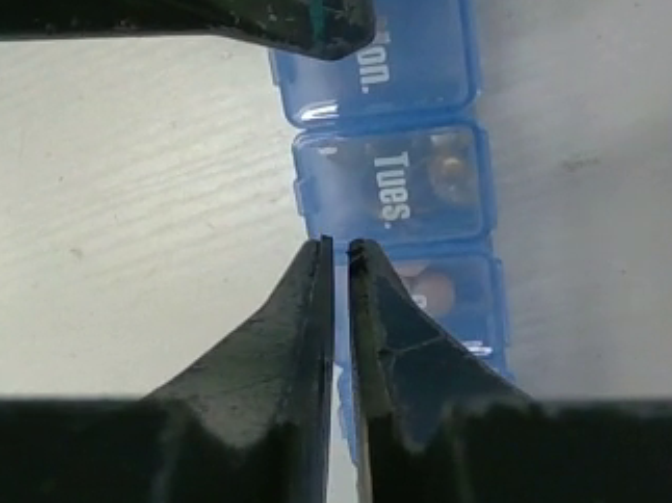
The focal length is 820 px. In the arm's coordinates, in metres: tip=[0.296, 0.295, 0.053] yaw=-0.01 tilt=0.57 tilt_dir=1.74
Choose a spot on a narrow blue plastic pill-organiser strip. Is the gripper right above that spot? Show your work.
Narrow blue plastic pill-organiser strip: pixel (390, 154)
Spot straight below the gripper: (352, 215)
Offset right in the picture ~ 0.008 m
Offset up in the picture ~ 0.013 m
Picture right, in the arm's axes = (cos(yaw), sin(yaw)) = (cos(-0.01), sin(-0.01)) = (1.000, -0.010)
Picture up, in the arm's axes = (-sin(yaw), cos(yaw)) = (0.010, 1.000)
Move = offset right * picture right + offset up * picture up = 0.008 * (1.000, -0.010) + 0.013 * (0.010, 1.000) = (0.008, 0.013) m
New position = tip + move = (0.296, 0.295) + (0.008, 0.013) = (0.304, 0.308) m
Distance to move = sqrt(0.008**2 + 0.013**2) = 0.015 m
Lined up (within 0.02 m)? 0.015 < 0.02, so yes
